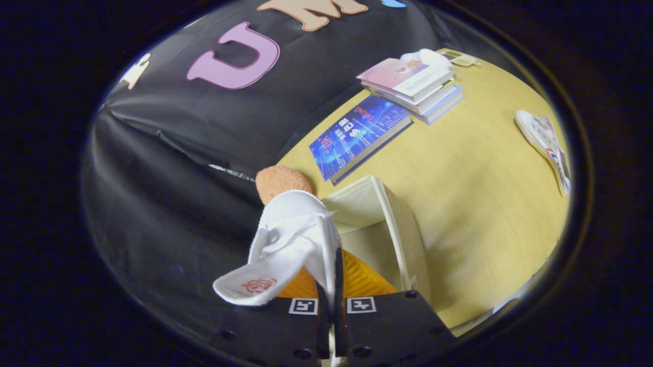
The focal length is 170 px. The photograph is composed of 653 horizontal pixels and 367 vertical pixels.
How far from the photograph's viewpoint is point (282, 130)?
0.66m

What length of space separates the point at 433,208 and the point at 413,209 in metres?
0.04

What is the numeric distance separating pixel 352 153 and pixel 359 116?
13.2 cm

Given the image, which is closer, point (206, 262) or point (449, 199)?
point (449, 199)

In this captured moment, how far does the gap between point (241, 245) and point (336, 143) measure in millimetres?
591

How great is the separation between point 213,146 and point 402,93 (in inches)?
28.81

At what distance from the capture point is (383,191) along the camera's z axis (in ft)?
0.50

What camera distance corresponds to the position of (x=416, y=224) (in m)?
0.26

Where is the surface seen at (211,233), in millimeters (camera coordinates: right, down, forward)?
(-459, 193, 504)

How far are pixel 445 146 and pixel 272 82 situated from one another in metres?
0.59

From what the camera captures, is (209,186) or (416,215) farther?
(209,186)

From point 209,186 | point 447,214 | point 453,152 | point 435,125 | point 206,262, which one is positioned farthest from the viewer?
point 209,186

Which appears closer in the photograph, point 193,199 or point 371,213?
point 371,213

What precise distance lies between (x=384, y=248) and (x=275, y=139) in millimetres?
650

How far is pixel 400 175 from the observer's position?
1.032 feet

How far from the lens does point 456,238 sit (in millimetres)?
203

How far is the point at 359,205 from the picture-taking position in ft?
0.70

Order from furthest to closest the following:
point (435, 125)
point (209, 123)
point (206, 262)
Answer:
point (209, 123) → point (206, 262) → point (435, 125)

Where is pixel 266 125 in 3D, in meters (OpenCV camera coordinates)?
(-0.269, -0.305, 0.610)

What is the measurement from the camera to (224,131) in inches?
21.69

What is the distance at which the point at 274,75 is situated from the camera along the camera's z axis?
437 millimetres

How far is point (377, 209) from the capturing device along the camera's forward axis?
9.34 inches

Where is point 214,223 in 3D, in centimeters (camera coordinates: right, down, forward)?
(-47.5, 15.5, 55.2)
